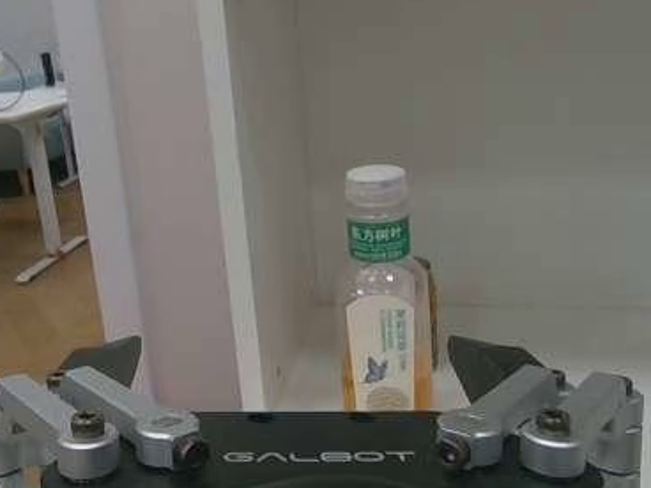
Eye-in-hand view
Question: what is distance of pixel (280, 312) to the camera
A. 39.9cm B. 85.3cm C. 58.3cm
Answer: C.

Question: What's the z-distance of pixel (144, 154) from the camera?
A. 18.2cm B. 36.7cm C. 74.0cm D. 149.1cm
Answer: C.

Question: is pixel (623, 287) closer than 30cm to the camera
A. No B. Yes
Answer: A.

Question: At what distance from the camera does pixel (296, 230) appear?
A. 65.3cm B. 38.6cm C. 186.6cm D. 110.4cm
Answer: A.

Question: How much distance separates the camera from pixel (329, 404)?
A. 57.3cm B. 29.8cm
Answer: A.

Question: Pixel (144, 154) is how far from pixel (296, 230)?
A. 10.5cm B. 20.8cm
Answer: B.

